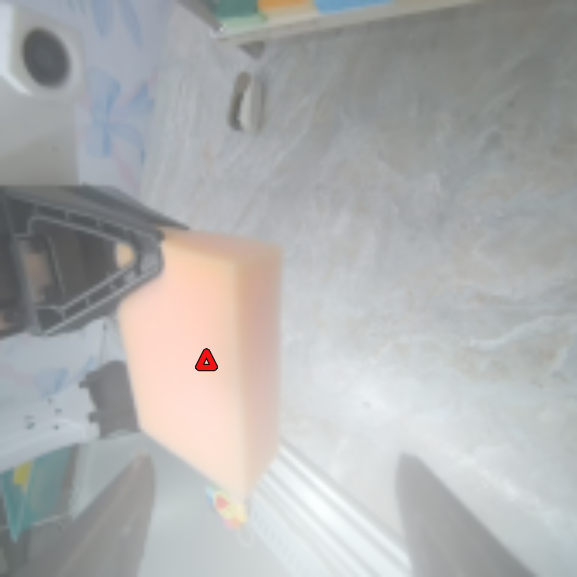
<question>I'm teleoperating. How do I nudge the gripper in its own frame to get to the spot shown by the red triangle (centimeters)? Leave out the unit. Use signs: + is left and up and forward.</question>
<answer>[+2.6, +0.4, +4.5]</answer>
